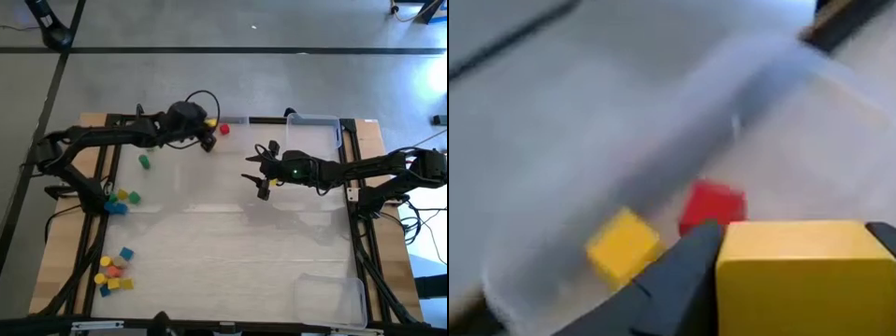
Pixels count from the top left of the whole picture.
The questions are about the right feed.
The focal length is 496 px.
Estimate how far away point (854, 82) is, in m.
0.360
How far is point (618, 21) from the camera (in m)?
1.676
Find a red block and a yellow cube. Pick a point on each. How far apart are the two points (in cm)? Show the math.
Red block: pixel (710, 207), depth ≈ 25.5 cm
Yellow cube: pixel (806, 318), depth ≈ 7.8 cm
Difference across the image ≈ 2.4 cm
Depth difference = 25.5 − 7.8 = 17.7 cm
Total distance = √(difference across the image² + depth difference²) = √(2.4² + 17.7²) = 17.9 cm
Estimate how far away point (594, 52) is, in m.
1.583
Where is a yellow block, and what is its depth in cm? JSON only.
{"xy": [623, 246], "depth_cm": 24.2}
